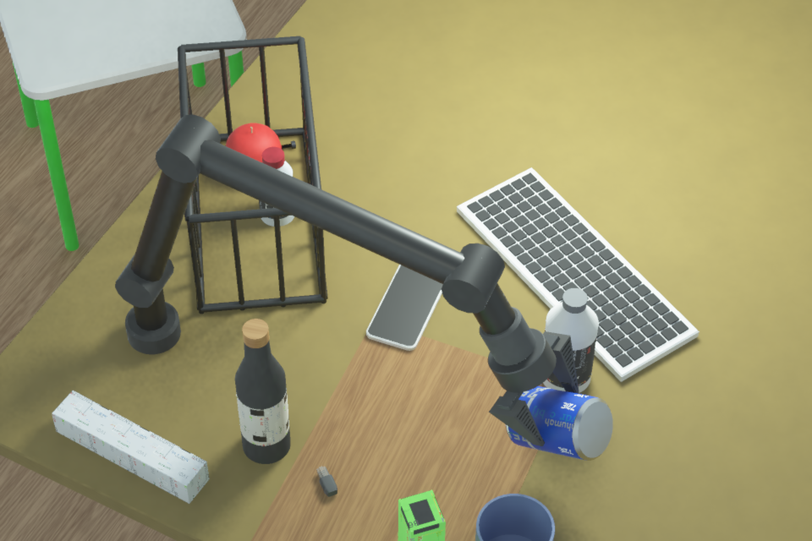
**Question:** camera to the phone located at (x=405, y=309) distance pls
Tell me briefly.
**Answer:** The phone located at (x=405, y=309) sits about 2.33 m away.

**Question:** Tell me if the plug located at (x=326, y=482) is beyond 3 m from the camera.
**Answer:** no

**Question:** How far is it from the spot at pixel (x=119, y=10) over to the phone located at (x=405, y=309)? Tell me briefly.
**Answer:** Around 1.36 m, point to point.

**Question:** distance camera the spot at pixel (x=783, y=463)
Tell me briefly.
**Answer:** Roughly 2.19 m from the viewpoint.

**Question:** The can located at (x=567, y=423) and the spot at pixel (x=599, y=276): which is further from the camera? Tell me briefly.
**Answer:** The spot at pixel (x=599, y=276) is the farther one.

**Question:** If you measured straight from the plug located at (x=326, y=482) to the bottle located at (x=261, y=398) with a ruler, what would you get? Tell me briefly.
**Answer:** Best guess: 0.15 m.

